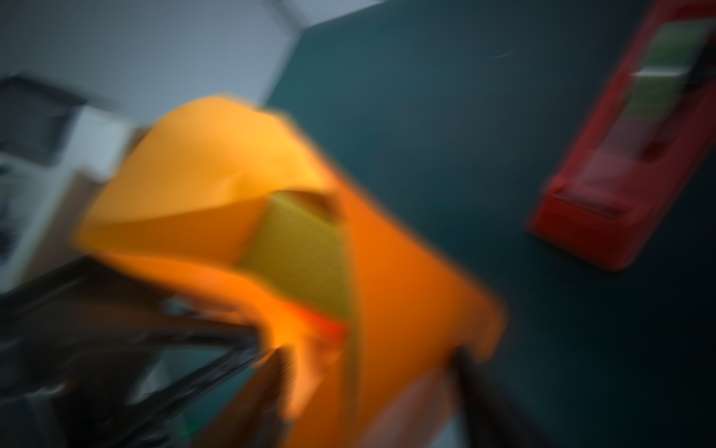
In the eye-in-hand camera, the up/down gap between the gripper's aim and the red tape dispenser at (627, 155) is 5.1 centimeters up.
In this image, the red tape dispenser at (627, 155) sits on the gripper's right.
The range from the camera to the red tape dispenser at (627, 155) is 14.5 centimeters.
